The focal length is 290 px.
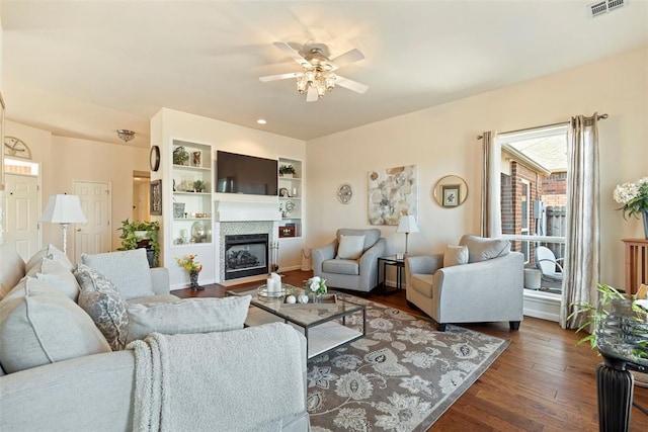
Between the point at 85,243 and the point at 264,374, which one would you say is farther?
the point at 85,243

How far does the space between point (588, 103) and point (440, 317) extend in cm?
268

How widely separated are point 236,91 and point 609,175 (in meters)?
4.19

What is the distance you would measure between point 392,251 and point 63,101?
5276mm

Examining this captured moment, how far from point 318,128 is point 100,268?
3992 millimetres

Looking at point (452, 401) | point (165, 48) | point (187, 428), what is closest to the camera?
point (187, 428)

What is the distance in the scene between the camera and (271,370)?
3.49 ft

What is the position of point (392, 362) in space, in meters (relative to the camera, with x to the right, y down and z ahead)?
(0.54, 1.15, 2.30)

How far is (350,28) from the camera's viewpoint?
8.00ft

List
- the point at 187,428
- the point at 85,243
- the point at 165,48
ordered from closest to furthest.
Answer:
the point at 187,428 < the point at 165,48 < the point at 85,243

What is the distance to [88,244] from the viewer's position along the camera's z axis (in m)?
6.30

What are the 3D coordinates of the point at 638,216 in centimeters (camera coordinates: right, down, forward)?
(293, 0, 274)

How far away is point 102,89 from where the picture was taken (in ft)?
12.1

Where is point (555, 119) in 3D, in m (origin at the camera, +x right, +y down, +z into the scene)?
(2.54, -1.06, 3.22)

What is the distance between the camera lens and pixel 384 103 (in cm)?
409

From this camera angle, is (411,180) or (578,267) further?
(411,180)

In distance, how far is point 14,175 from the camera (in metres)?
5.15

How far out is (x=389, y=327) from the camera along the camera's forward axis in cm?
299

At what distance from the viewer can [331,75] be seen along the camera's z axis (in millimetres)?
2809

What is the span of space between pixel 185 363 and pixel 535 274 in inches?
155

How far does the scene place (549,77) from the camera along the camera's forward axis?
325 cm

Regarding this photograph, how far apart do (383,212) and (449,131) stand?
1558 mm
